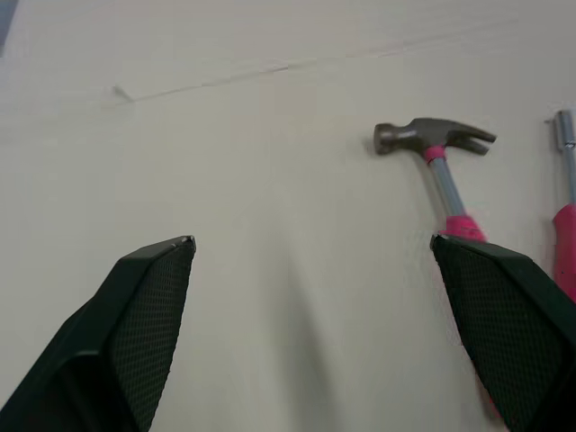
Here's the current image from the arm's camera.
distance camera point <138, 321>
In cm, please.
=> 6.6
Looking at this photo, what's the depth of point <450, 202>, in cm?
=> 20.6
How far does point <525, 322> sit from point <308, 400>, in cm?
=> 12.5
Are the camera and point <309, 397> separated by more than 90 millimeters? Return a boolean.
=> true
